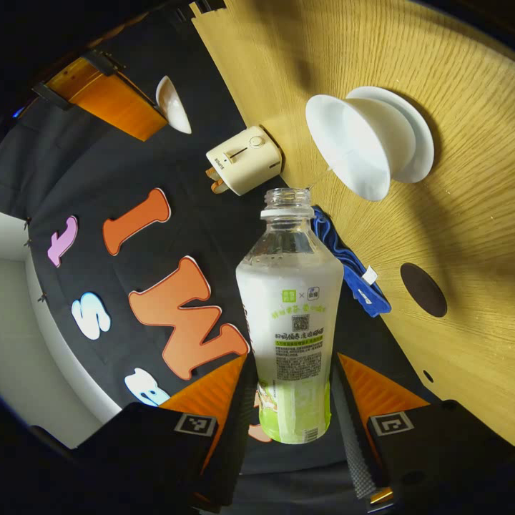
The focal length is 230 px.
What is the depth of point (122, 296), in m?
0.61
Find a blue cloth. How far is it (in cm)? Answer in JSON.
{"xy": [368, 294], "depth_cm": 47.6}
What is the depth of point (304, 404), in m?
0.11
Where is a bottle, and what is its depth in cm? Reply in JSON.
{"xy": [288, 270], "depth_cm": 9.8}
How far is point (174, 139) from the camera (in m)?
0.60
